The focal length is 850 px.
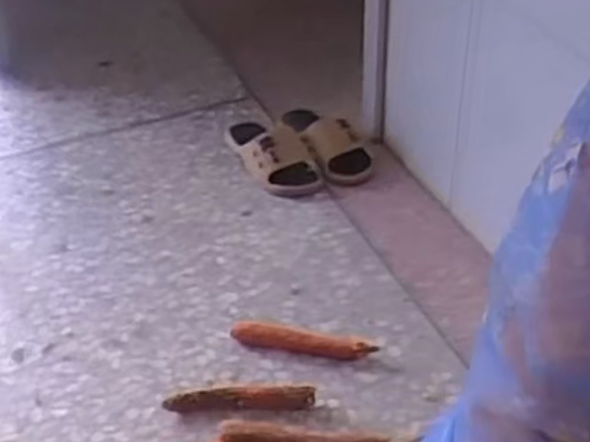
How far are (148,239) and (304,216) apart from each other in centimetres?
28.6

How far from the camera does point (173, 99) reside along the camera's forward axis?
1918 mm

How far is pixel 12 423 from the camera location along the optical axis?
1.161 metres

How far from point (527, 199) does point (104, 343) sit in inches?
43.46

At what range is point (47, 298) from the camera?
1.382 m

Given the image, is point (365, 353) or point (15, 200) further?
point (15, 200)

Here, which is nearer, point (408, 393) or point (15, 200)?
point (408, 393)

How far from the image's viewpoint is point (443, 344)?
4.191ft

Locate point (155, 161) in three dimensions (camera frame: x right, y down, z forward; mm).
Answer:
(-282, -121, 1705)

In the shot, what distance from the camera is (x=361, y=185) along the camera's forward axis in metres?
1.610

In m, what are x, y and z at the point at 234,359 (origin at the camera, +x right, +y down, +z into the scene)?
(-0.090, 0.206, 1.258)

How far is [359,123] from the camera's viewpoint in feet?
5.758

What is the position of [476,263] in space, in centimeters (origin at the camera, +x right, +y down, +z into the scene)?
(30.2, 7.1, 143.5)

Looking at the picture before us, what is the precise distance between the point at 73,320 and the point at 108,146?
531 mm

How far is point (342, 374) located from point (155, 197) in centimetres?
57.8

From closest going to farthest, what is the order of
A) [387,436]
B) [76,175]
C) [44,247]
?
[387,436] < [44,247] < [76,175]

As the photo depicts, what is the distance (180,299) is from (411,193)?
48.3 centimetres

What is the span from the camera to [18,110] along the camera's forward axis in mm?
1946

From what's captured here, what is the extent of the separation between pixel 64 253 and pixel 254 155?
399 millimetres

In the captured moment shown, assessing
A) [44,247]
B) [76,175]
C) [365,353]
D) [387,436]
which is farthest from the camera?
[76,175]

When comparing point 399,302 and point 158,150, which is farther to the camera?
point 158,150

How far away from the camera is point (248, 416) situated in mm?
1160

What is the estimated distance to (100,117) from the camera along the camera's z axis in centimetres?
184.8
